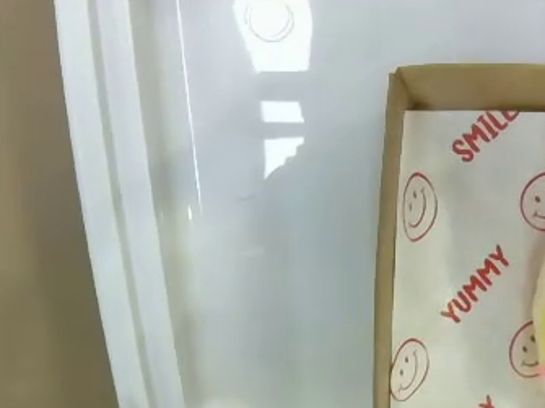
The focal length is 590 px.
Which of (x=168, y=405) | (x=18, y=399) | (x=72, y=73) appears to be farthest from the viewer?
(x=18, y=399)

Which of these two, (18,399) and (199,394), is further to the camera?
(18,399)

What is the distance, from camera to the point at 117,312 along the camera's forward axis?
0.152 m

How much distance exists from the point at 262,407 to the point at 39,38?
133 mm

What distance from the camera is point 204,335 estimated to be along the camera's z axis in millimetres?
169

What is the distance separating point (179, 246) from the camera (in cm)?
16.3

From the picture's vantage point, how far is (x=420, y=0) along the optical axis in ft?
0.478

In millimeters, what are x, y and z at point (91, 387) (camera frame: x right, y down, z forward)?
(-62, 62, 188)

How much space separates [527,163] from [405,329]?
2.27 inches

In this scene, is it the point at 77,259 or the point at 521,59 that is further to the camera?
the point at 77,259

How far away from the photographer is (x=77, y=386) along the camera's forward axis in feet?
0.619

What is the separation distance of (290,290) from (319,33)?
71 millimetres

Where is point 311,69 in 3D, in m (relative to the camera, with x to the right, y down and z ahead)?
(0.010, -0.036, 0.153)

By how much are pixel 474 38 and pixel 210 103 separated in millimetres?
72

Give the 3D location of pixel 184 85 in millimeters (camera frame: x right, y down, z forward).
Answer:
(-23, -32, 156)

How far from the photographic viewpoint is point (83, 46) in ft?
0.454

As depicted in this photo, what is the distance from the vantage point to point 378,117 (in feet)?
0.505

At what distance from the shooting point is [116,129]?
14.5 cm

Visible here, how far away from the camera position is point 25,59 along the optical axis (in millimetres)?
168

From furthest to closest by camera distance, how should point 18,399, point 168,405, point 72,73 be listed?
point 18,399 > point 168,405 > point 72,73

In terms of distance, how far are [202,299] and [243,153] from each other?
0.044 metres

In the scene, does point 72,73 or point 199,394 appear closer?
point 72,73
